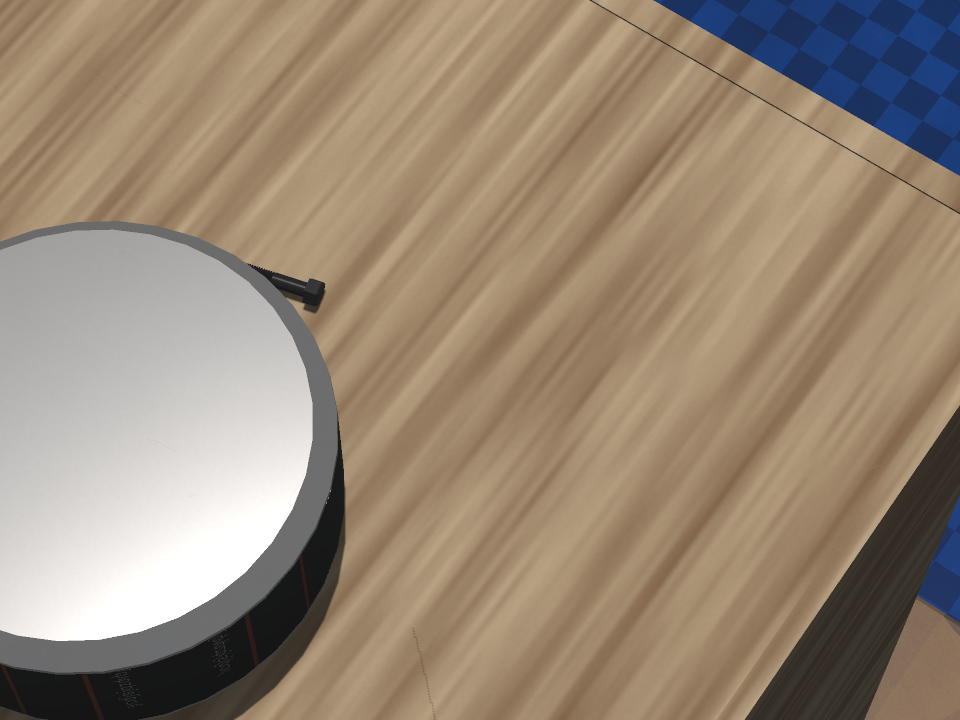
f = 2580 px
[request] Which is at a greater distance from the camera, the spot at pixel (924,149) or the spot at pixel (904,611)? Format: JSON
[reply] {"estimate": "spot at pixel (924,149)"}
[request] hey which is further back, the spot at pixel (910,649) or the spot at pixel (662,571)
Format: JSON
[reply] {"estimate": "spot at pixel (910,649)"}
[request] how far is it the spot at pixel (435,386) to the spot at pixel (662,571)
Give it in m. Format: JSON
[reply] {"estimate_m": 0.055}
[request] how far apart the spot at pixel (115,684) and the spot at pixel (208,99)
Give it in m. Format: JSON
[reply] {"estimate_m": 0.132}
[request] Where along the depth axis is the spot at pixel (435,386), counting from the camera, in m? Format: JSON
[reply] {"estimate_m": 0.481}
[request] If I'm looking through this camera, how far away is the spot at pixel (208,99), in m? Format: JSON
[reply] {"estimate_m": 0.508}
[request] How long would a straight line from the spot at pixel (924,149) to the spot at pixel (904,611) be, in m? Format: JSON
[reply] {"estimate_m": 1.145}
